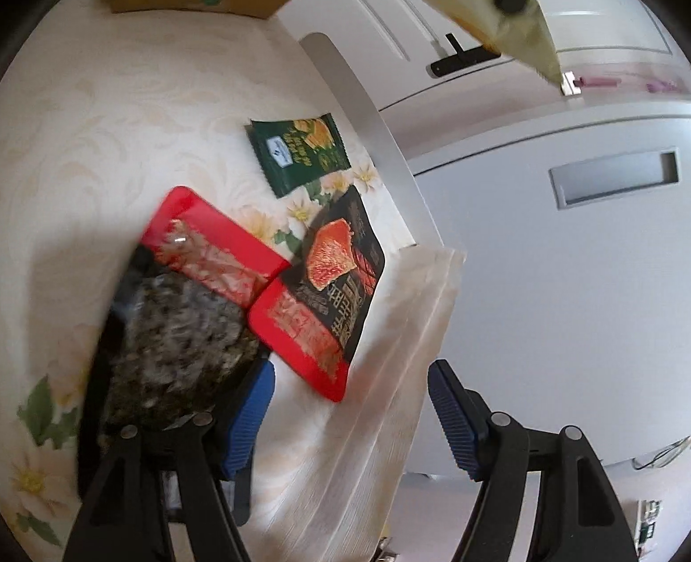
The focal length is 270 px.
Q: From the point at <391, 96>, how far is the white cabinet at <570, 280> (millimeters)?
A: 975
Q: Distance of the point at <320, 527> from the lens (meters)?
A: 0.106
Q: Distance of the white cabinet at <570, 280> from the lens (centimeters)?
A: 27.7
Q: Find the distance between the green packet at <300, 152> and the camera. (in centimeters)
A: 18.6
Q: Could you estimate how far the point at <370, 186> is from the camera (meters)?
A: 0.277
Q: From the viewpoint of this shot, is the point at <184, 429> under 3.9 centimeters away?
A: nope
